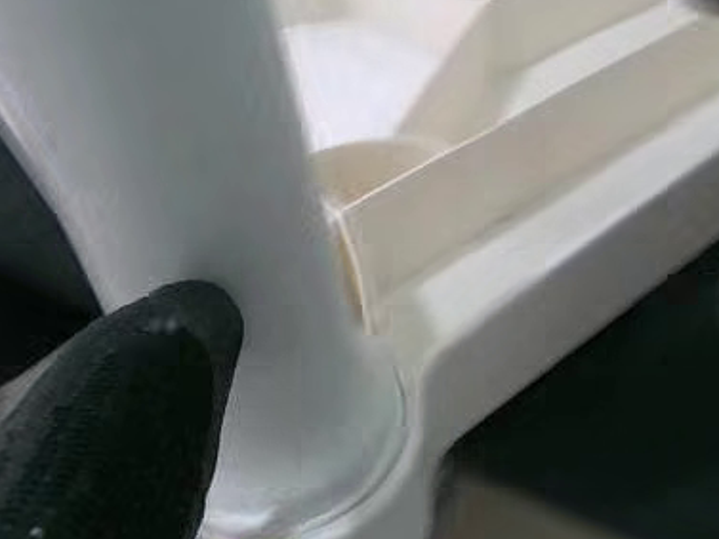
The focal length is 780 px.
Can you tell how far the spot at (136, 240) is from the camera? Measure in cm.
9.6 centimetres
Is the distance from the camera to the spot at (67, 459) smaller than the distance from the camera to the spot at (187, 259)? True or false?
true
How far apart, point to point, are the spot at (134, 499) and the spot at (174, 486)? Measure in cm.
0.7 centimetres
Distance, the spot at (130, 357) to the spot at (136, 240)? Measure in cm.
2.3 centimetres
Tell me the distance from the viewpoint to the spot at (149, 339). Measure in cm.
8.1 centimetres
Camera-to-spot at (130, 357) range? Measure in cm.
7.8 centimetres
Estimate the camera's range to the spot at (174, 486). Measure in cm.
8.0 centimetres
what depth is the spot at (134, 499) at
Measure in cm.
7.3 centimetres
